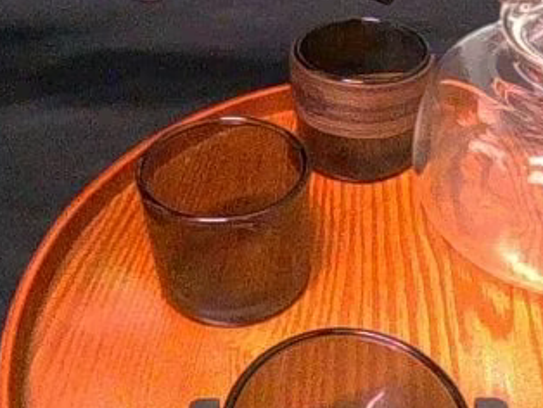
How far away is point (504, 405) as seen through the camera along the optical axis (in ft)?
0.55

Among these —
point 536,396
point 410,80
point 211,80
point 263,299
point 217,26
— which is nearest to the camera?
point 536,396

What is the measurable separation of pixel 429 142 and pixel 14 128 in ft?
0.81

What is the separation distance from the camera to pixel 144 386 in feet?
0.85

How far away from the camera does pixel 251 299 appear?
0.897 feet

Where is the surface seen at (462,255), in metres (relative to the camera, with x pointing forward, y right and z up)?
(0.304, 0.087, -0.023)

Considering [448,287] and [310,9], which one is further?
[310,9]

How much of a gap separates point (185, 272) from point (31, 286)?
6.9cm

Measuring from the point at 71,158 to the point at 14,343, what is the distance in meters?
0.14

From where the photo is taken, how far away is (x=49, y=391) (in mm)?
258

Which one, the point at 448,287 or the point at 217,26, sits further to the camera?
the point at 217,26

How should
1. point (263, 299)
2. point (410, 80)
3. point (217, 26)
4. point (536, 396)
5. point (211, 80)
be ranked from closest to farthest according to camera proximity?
point (536, 396) → point (263, 299) → point (410, 80) → point (211, 80) → point (217, 26)

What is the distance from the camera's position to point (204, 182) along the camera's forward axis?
30.1cm

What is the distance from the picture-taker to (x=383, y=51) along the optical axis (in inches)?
14.44

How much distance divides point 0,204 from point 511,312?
25.2cm

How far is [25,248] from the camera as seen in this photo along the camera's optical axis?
32.7 cm

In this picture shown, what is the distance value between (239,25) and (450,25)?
152mm

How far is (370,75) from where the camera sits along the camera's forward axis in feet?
1.21

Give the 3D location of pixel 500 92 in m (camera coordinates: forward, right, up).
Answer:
(0.269, 0.093, 0.045)

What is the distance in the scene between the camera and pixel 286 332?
0.899 ft

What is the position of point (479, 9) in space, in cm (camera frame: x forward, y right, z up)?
(50.0, 15.6, 14.5)

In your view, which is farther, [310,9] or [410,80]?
[310,9]

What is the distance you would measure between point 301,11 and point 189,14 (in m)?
0.08
